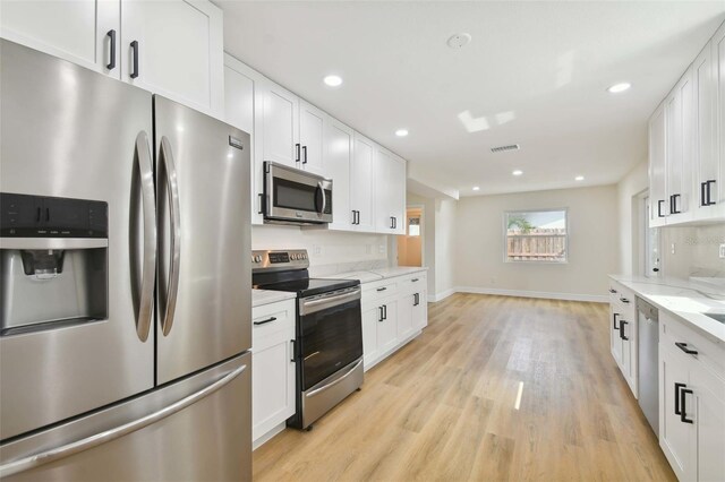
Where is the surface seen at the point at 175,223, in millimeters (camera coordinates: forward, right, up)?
(1213, -680, 64)

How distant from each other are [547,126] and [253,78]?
2.81 metres

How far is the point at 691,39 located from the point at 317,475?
3245 millimetres

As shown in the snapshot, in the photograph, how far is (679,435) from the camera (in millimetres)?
1637

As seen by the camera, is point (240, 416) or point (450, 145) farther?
point (450, 145)

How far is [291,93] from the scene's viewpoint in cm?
262

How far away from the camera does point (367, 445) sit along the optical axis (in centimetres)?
206

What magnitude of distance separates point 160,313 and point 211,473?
720 mm

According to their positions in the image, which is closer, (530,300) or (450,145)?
(450,145)

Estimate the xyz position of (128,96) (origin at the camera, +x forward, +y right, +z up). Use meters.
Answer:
(1.11, -0.78, 0.48)

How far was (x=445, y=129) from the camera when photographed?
11.3 ft

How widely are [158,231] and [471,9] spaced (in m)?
1.80

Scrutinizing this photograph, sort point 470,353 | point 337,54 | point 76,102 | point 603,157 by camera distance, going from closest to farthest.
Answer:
1. point 76,102
2. point 337,54
3. point 470,353
4. point 603,157

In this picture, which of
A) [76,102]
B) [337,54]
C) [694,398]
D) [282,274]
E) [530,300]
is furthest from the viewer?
[530,300]

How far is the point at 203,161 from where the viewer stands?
1.36 m

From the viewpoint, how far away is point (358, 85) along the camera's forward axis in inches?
99.6

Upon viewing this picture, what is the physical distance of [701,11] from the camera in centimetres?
171

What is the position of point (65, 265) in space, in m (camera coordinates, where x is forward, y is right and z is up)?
(1.01, -0.90, -0.07)

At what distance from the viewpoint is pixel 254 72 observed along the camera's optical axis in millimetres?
2285

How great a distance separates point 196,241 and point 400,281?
2.73 meters

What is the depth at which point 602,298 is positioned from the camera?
670 cm

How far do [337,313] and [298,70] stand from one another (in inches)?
69.2
